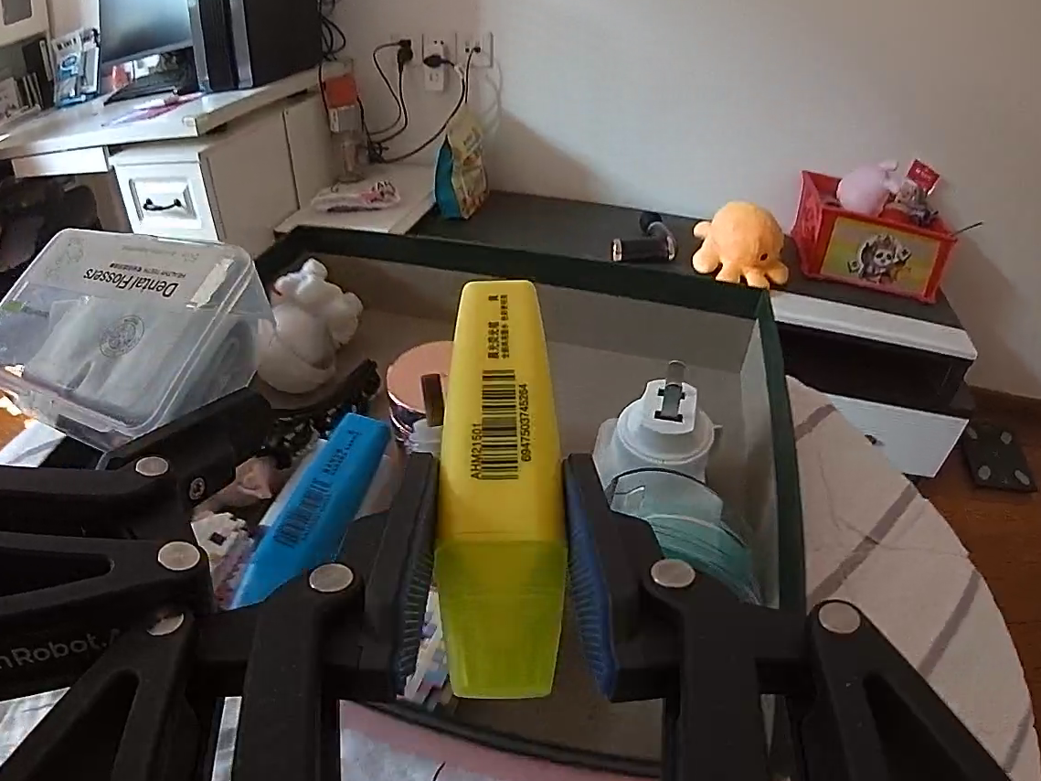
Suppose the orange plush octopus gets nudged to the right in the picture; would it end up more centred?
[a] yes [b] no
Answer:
b
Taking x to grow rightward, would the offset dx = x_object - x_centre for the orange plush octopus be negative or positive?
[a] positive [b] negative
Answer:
a
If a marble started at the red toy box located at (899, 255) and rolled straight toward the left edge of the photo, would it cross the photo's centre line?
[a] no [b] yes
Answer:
b
